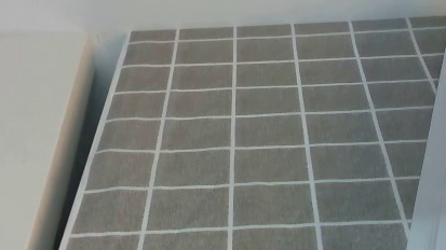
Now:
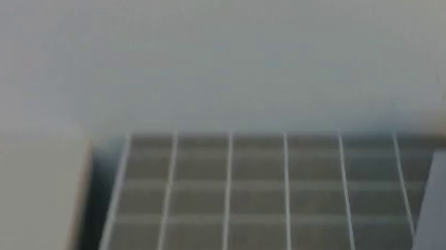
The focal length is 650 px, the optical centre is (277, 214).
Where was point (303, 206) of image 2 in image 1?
[315, 77]
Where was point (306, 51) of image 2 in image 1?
out of view
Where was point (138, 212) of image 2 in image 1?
[139, 89]
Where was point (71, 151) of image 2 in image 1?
[66, 46]
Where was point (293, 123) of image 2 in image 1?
out of view
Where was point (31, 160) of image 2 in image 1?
[24, 55]
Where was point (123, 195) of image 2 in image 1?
[122, 76]
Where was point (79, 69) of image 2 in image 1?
out of view
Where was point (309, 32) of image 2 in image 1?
out of view
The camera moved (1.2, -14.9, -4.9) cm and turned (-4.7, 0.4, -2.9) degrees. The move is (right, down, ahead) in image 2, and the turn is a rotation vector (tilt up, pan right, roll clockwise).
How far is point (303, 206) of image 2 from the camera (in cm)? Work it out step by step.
Match in image 1: (315, 77)
Lens distortion: small
Without the rotation = (315, 77) rotated by (4.7, -0.4, 2.9) degrees = (320, 22)
Shift in y = 22 - 206 = -184 px
Pixels from centre = 22 - 214 = -192 px
Depth = (focal length · move down - pixels from centre · move ahead) / shift = (650 · (-14.9) - (-192) · (-4.9)) / (-184) = (-9685 - 940.8) / (-184) = -10625.8 / (-184) = 57.7 cm
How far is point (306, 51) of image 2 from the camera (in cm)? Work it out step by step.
Match in image 1: out of view, so can't triangulate
Depth by eye ≈ 53.4 cm
